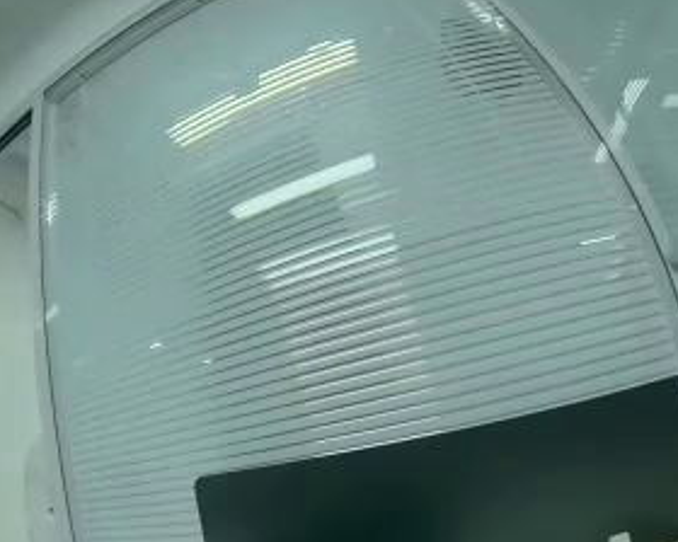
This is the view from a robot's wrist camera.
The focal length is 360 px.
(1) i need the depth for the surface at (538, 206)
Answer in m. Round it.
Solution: About 0.63 m
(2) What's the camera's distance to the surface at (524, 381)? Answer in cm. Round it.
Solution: About 53 cm
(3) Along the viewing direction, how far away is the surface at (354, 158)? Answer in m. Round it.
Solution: About 0.72 m
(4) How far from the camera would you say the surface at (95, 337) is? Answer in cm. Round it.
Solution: About 67 cm
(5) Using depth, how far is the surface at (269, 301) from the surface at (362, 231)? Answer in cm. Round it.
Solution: About 20 cm
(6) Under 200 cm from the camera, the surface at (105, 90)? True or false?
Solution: True
